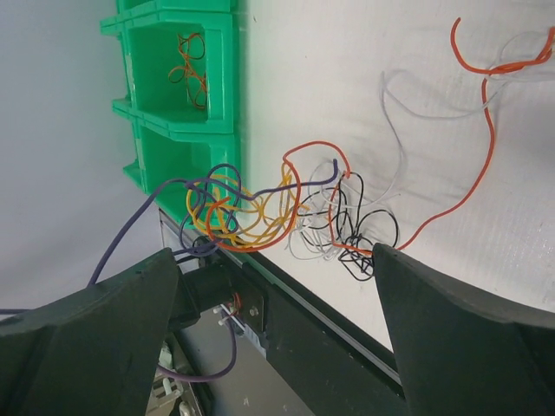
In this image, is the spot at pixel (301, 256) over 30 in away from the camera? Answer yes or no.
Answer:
No.
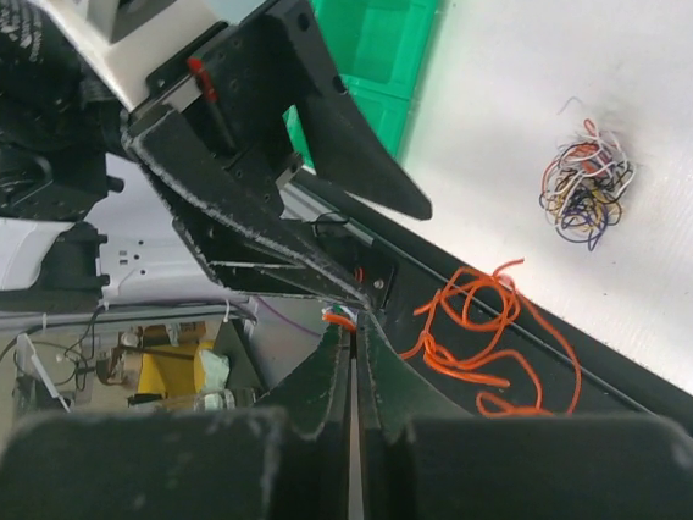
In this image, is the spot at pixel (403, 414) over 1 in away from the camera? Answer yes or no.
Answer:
Yes.
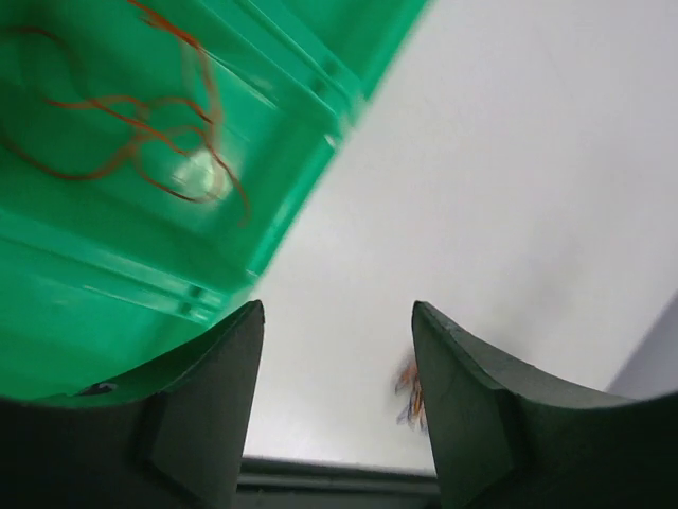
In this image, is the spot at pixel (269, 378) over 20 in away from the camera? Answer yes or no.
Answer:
No.
